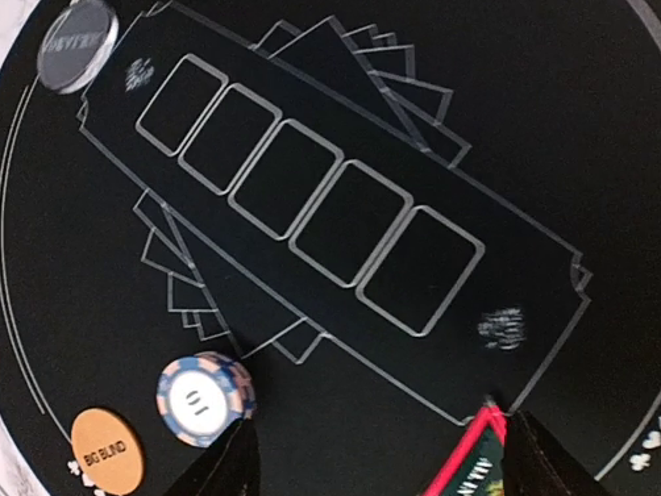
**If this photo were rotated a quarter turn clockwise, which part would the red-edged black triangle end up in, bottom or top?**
bottom

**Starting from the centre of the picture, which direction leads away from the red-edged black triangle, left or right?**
left

